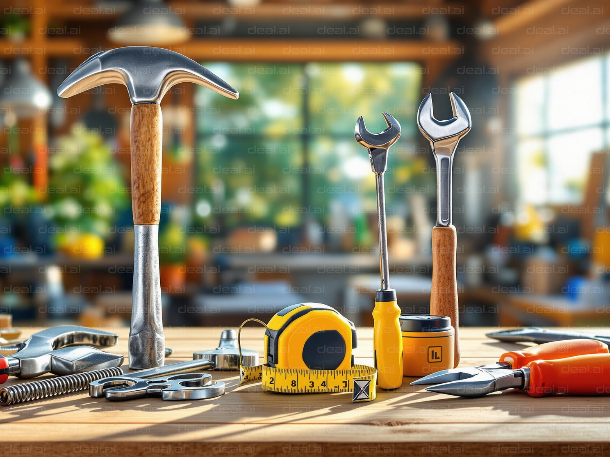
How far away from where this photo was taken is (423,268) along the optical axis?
14.2 ft

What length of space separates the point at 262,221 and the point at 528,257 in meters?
1.95

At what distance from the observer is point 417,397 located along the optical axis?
2.22 feet

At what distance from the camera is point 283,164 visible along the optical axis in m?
5.18

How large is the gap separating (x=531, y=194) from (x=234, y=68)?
7.67 feet

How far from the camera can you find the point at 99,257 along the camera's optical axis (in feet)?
11.9

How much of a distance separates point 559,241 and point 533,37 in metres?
1.44

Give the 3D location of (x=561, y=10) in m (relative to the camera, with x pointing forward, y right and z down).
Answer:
(4.25, 1.58, -1.35)

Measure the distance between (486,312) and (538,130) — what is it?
1.24m

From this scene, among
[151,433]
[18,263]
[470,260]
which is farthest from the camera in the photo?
[470,260]

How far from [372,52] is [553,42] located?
1.28 metres

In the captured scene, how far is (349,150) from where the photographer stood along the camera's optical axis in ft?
16.9

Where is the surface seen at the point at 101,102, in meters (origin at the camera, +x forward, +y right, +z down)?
(4.91, -1.47, -0.91)

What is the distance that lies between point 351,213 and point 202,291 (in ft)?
4.39

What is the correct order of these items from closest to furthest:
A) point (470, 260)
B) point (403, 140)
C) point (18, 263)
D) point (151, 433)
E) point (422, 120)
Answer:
point (151, 433), point (422, 120), point (18, 263), point (470, 260), point (403, 140)

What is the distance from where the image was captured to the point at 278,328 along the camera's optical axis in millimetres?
700

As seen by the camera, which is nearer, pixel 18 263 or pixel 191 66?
pixel 191 66

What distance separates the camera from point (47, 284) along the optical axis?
3571 mm

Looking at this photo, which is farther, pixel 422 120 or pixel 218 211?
pixel 218 211

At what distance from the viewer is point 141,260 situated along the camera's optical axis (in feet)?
2.49

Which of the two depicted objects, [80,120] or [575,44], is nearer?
[575,44]

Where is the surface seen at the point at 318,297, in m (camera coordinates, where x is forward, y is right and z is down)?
(4.33, 0.09, 0.44)

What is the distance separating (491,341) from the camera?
1.01 metres
